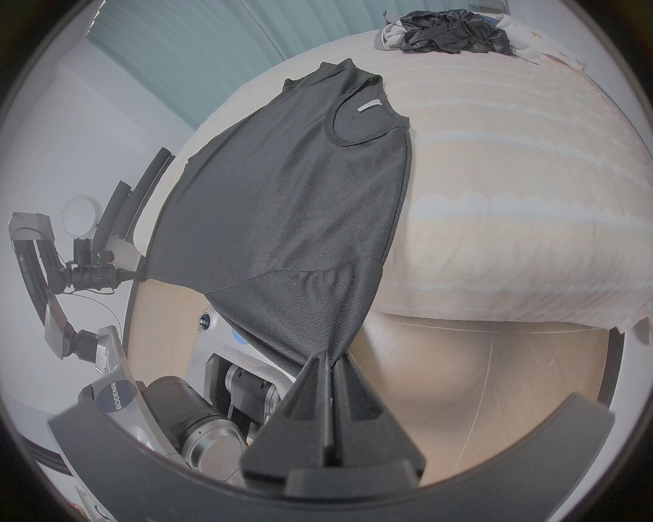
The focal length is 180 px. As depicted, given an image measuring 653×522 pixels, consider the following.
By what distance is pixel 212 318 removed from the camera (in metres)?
0.391

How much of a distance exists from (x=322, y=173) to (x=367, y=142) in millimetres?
55

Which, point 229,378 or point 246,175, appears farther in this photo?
point 229,378

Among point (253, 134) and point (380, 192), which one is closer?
point (380, 192)

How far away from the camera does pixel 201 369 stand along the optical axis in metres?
0.377

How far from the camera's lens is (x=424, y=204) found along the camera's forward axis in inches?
4.55

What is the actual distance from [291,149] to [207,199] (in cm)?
17.6

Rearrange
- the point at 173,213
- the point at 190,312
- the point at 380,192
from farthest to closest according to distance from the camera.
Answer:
the point at 190,312 > the point at 173,213 > the point at 380,192

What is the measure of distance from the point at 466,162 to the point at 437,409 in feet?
1.861

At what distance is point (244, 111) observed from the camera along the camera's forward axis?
436 millimetres

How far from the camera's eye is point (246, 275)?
0.557 feet

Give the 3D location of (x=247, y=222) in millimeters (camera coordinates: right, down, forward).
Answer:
(-90, -44, 191)

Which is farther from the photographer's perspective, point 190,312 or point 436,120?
point 190,312

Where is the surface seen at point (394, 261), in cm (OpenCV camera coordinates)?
(5.2, 0.1, 12.9)

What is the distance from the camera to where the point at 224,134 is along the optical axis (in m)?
0.354

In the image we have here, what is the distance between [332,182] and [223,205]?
171 millimetres

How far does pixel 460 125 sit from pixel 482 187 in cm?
8.2

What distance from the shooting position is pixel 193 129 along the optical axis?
176.8cm

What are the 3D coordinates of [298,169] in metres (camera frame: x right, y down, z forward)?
(-0.030, -0.100, 0.178)

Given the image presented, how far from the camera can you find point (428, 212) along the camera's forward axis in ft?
0.373

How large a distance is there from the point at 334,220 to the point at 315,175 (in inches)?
2.33

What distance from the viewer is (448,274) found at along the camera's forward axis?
119 mm

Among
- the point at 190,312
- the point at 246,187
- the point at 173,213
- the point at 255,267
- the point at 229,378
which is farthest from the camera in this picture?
the point at 190,312
